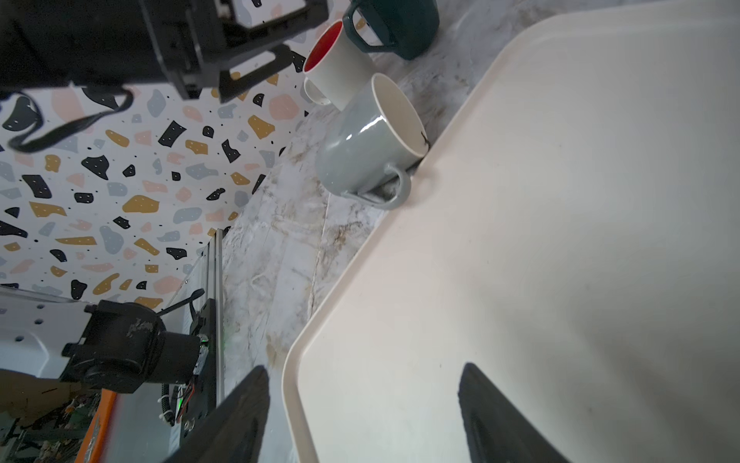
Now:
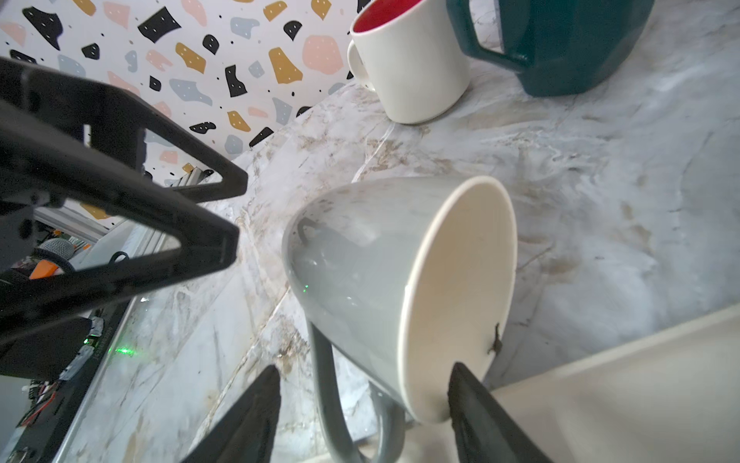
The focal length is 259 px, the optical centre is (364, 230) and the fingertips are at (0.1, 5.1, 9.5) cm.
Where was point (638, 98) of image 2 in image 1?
[449, 37]
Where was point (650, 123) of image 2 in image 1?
[455, 43]
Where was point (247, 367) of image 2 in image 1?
[321, 260]
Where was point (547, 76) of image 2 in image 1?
[409, 46]
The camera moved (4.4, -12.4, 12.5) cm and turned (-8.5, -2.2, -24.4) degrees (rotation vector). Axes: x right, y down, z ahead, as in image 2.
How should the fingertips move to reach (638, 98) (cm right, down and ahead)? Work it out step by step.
Same point in image 1: (449, 37)
Lens distortion: small, but non-square pixels can throw off triangulation
Estimated depth: about 15.0 cm
Right of the camera: about 15.9 cm
Down from the camera: about -7.1 cm
From the fingertips = (right, down, depth) - fingertips = (15.9, -7.1, 15.0) - (0.1, 5.1, 9.5) = (15.8, -12.2, 5.5) cm
Would closing now pinch that exact spot? no
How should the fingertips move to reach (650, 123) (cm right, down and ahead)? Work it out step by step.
Same point in image 1: (455, 43)
Lens distortion: small, but non-square pixels can throw off triangulation
Estimated depth: about 13.9 cm
Right of the camera: about 15.4 cm
Down from the camera: about -5.3 cm
From the fingertips = (right, down, depth) - fingertips = (15.4, -5.3, 13.9) - (0.1, 5.1, 9.5) = (15.3, -10.4, 4.4) cm
Would closing now pinch that exact spot? no
